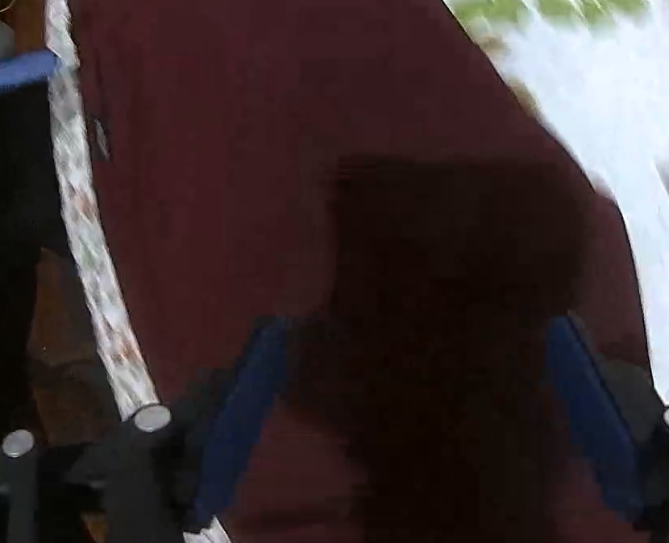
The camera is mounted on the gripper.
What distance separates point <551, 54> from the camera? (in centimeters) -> It's roughly 20.8 cm from the lens.
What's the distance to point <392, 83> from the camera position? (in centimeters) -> Estimated at 21.9 cm.
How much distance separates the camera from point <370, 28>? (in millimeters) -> Maybe 223 mm.
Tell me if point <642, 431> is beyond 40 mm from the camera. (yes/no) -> yes
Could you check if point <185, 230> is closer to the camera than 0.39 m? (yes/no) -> yes
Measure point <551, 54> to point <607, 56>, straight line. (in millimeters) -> Straight line: 30 mm.
